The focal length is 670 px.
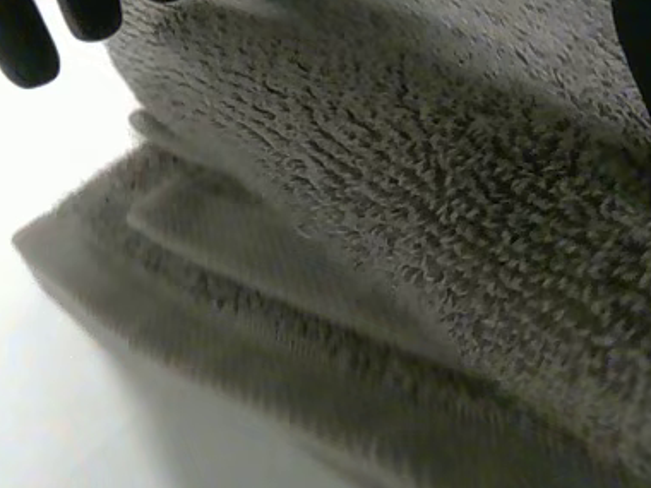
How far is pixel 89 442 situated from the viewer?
152 millimetres

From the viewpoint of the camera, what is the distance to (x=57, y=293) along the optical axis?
0.639 ft

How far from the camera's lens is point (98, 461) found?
0.147 metres

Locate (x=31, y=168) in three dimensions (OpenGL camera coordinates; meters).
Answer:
(-0.118, 0.030, -0.263)

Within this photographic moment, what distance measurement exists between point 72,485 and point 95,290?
5.8 cm

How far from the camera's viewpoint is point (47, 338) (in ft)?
0.599

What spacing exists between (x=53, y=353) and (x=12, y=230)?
7.5 cm

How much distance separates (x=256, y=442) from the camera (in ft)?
0.453

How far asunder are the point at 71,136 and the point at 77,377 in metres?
0.138

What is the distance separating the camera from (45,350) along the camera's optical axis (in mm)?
179

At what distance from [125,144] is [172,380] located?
12.0 cm

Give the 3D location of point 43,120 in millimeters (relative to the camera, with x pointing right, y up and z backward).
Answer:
(-126, 55, -293)

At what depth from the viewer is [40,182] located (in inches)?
9.90

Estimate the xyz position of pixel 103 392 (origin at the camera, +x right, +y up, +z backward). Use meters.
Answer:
(-0.054, -0.036, -0.161)

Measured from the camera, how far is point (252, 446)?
0.453 feet

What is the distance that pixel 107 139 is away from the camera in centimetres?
25.7
